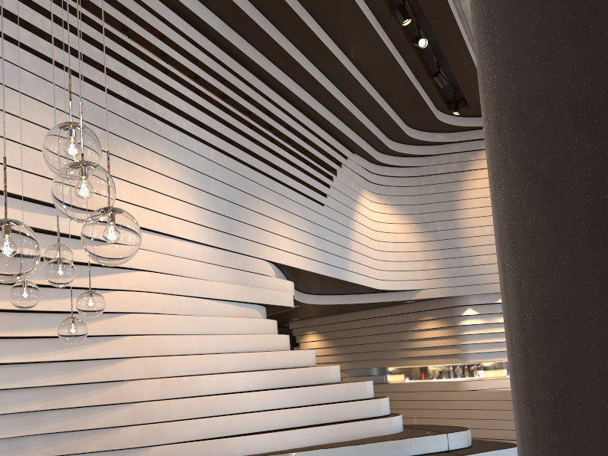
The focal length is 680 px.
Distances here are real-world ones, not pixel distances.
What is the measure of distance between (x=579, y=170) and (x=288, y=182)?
8242 mm

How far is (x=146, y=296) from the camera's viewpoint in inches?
219

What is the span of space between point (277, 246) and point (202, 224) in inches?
70.1

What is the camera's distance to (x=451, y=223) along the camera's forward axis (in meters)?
12.9

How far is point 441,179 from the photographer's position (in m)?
13.0

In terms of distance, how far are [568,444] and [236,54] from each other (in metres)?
7.68

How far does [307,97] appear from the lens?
9.58 metres

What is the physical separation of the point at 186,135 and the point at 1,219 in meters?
4.95

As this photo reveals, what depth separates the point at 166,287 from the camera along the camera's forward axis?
584 centimetres

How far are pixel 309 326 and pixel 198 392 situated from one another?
10676 mm

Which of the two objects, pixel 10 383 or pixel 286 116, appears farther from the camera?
pixel 286 116

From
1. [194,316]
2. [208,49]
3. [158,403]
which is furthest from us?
[208,49]

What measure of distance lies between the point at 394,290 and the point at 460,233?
1631 mm

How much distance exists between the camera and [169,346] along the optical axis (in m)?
5.64

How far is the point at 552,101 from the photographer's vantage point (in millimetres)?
677

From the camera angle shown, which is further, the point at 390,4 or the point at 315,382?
the point at 390,4

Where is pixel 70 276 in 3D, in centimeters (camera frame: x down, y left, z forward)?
(27, 129, 369)

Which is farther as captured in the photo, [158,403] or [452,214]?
[452,214]

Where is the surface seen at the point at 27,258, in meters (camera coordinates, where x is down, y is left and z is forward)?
(0.08, 0.71, 1.70)

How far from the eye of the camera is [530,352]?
0.69m

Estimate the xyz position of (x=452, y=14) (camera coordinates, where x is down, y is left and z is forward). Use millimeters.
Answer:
(-2708, -1895, 8990)

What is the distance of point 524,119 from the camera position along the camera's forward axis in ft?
2.32

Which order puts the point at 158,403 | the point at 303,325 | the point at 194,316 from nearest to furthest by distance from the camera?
the point at 158,403 → the point at 194,316 → the point at 303,325
